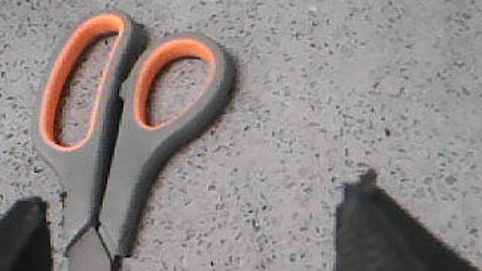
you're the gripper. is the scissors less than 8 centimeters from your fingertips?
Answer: No
